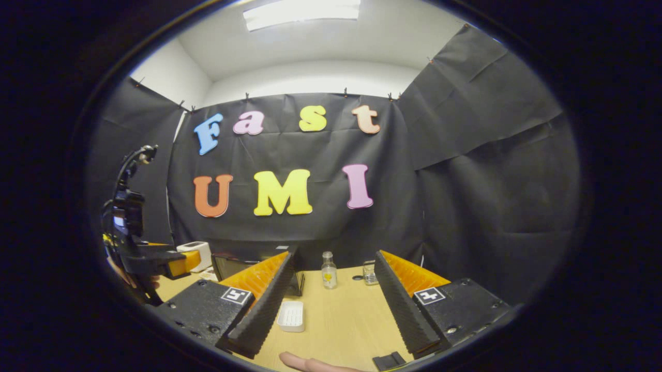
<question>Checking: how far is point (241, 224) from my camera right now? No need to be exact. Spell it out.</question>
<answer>Eight hundred eighty-eight millimetres.</answer>
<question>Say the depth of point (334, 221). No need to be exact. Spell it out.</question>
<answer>Nine hundred forty-five millimetres.</answer>
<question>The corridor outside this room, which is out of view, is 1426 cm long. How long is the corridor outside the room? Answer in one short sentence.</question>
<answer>The corridor is 1426 cm long.</answer>
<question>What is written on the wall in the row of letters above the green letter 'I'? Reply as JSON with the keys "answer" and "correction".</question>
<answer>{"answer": "Fast", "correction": "The letter 'I' is pink or purple, not green."}</answer>
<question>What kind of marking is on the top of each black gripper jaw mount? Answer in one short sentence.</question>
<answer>Each one has a square black-and-white fiducial marker.</answer>
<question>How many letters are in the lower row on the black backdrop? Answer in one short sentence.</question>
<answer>There are three letters in the lower row.</answer>
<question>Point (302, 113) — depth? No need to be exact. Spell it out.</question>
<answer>One thousand ninety-four millimetres.</answer>
